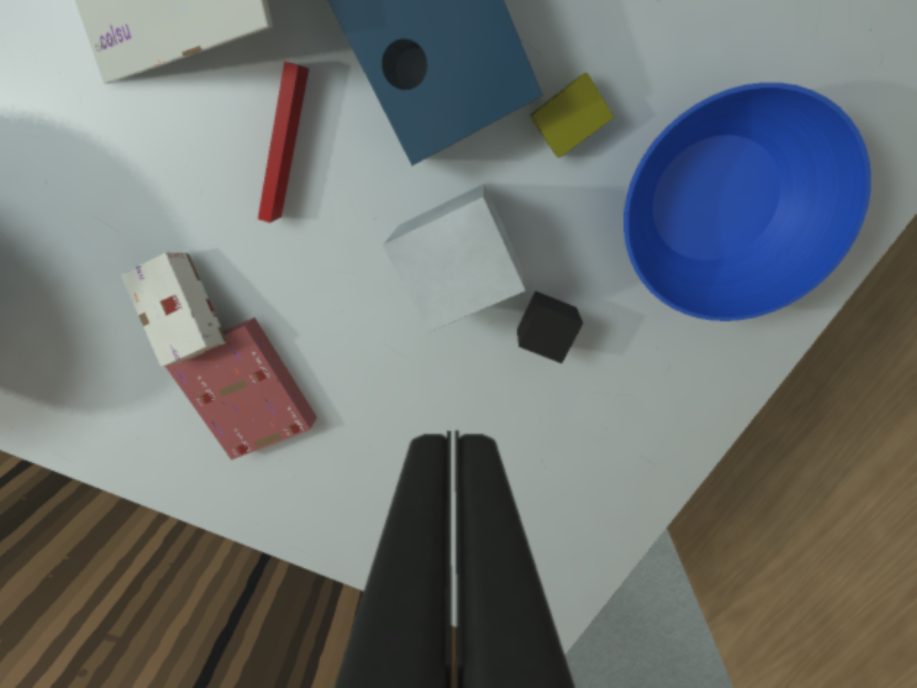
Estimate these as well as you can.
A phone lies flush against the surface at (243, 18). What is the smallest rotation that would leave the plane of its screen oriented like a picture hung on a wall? approx. 61°
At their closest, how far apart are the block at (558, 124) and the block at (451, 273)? approx. 0.048 metres
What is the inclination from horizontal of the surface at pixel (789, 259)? approx. 57°
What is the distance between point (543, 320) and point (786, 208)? approx. 0.172 metres
